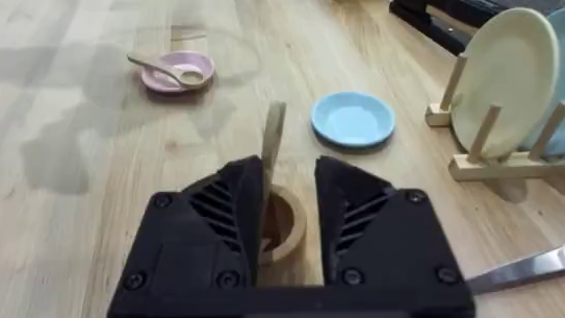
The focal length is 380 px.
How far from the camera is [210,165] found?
32.7 centimetres

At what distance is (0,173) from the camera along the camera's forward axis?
32.4 cm

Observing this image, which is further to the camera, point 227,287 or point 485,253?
point 485,253

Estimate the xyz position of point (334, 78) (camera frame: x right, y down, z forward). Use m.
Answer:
(0.058, -0.089, 0.420)

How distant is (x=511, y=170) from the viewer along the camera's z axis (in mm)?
302

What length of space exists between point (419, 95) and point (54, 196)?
0.351 meters

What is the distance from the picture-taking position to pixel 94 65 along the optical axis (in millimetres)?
446

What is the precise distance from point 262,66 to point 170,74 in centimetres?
10.4

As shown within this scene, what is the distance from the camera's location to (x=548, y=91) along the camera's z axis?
0.239 meters

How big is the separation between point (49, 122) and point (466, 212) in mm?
383

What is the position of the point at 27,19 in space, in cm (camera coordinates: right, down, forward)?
(-36.0, -19.7, 53.5)

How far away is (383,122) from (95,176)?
25.7cm

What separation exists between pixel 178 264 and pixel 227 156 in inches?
8.58

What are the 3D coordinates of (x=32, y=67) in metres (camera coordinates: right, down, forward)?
(-0.291, -0.107, 0.444)

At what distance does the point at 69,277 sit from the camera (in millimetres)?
255

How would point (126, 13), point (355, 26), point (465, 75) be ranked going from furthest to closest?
point (126, 13) > point (355, 26) > point (465, 75)

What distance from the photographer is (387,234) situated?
131mm

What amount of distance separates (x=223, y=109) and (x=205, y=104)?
2.1cm

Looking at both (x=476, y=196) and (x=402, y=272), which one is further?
(x=476, y=196)

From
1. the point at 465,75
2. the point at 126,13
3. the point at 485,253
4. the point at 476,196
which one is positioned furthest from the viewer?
the point at 126,13

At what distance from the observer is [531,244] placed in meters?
0.267

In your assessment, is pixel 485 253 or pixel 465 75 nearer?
pixel 485 253

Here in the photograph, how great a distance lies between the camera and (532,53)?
26.0 centimetres
